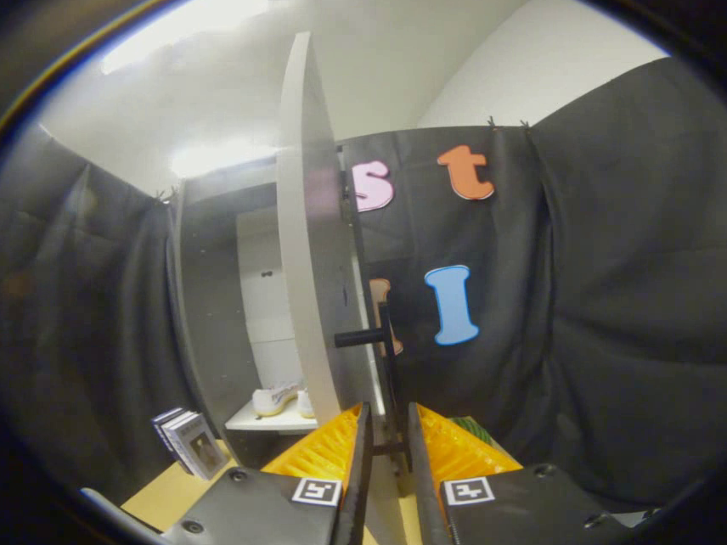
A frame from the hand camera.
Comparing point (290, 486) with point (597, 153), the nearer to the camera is point (290, 486).
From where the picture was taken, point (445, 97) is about 1786 mm away.
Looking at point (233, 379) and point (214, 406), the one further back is point (233, 379).
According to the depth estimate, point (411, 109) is 2243 mm from the camera.
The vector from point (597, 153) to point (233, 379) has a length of 1268 mm.
